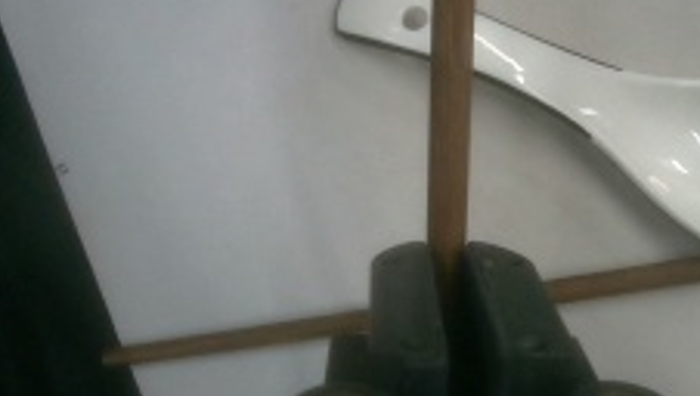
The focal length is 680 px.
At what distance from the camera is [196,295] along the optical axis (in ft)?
0.531

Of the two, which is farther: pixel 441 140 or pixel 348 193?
pixel 348 193

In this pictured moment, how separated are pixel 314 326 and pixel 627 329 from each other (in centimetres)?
7.7

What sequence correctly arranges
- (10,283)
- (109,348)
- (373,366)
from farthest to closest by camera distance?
(10,283) → (109,348) → (373,366)

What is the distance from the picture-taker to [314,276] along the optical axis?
0.534ft

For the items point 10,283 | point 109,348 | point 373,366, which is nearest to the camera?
point 373,366

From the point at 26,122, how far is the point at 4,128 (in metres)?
0.015

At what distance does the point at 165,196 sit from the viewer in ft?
0.542

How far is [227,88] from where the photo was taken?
169 millimetres

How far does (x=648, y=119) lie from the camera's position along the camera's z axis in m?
0.164

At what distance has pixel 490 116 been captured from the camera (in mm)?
168

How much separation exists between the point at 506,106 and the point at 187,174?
0.263 feet

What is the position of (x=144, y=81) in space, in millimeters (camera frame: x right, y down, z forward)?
(-50, -28, 169)

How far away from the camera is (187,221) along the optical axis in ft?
0.539

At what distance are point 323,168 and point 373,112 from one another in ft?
0.061

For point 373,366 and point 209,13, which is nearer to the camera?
point 373,366

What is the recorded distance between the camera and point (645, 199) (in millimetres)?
166

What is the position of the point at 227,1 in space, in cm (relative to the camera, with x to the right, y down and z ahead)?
(-3.0, -4.8, 17.2)

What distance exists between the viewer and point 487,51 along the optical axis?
0.168m

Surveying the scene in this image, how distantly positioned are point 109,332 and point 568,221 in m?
0.116

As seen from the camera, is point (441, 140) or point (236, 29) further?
point (236, 29)

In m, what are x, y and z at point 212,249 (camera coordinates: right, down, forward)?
(-0.033, 0.012, 0.164)

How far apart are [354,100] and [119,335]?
8.0 centimetres
